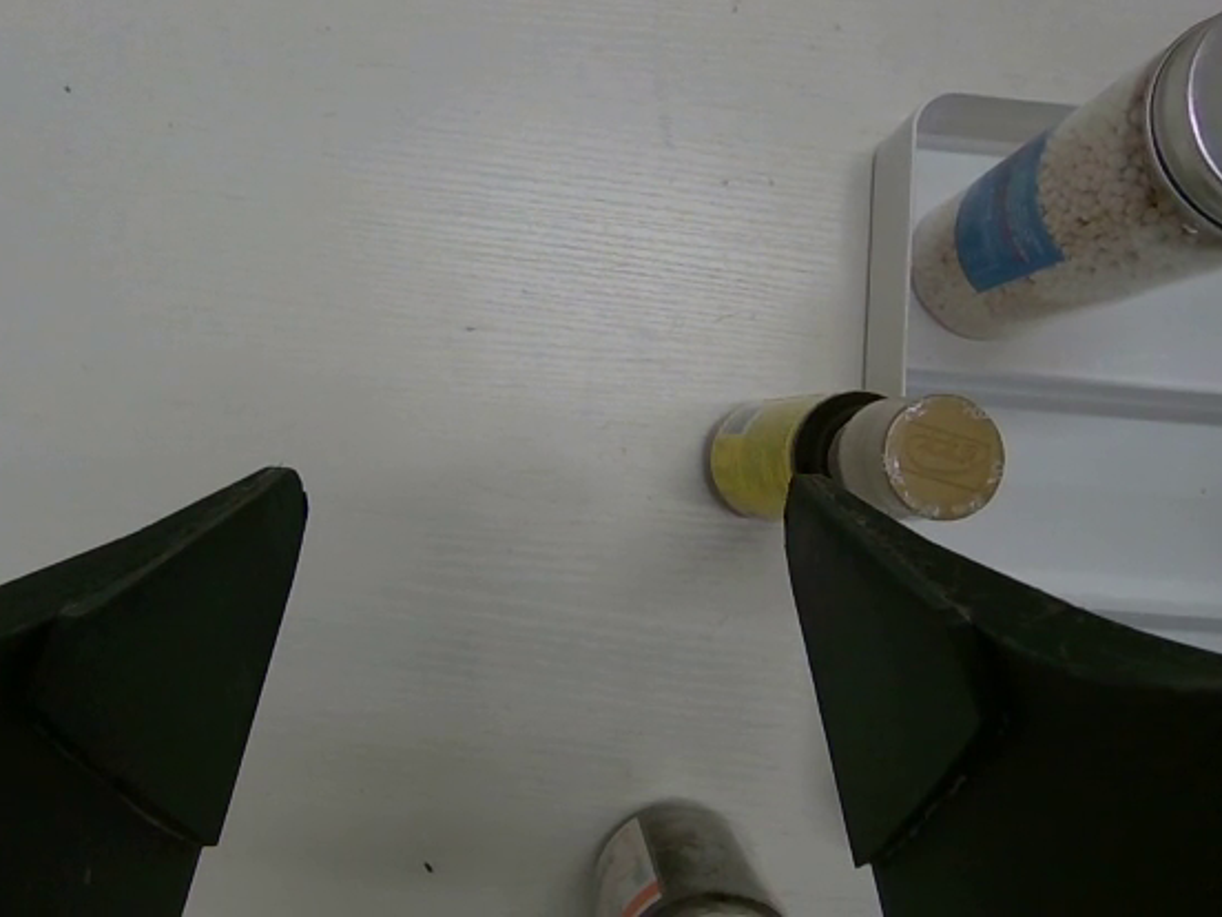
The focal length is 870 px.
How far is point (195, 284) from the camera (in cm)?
33.3
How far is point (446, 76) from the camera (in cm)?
34.5
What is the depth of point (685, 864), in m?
0.273
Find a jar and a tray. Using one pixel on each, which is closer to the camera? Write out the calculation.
Jar: at (1165, 180), depth ≈ 20.7 cm
Tray: at (1145, 506), depth ≈ 33.9 cm
Depths: 20.7 < 33.9
Answer: jar
